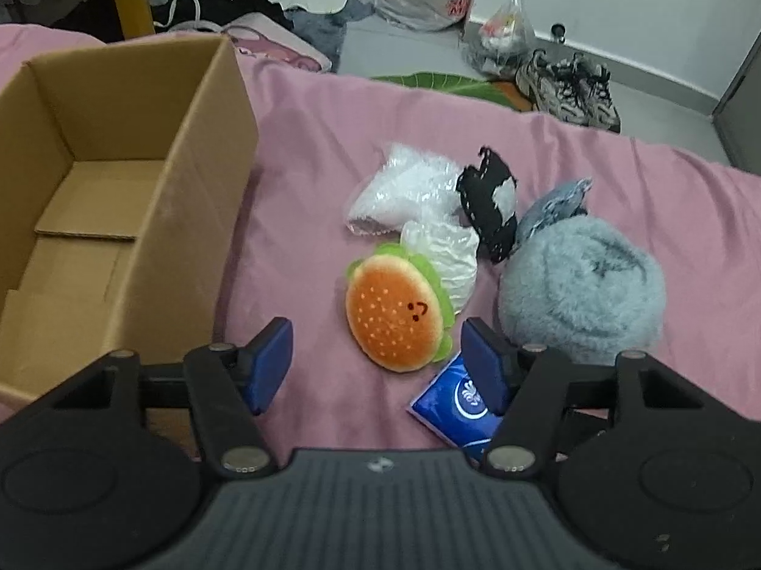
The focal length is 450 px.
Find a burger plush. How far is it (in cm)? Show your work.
Pixel: (397, 312)
Edges: (371, 255), (424, 365)
Size in pixels = √((424 − 371)² + (365 − 255)²) = 122 px
Physical size ≈ 5.8 cm
Distance = focal length × physical size ÷ size in pixels = 450 × 5.8 ÷ 122 = 21.4 cm
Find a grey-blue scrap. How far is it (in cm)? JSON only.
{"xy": [559, 202], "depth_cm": 22.9}
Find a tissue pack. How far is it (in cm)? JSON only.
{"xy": [461, 407], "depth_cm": 19.0}
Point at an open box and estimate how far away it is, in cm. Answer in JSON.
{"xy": [80, 190], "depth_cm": 25.9}
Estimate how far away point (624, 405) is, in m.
0.070
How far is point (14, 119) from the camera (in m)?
0.208
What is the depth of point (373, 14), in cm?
126.0
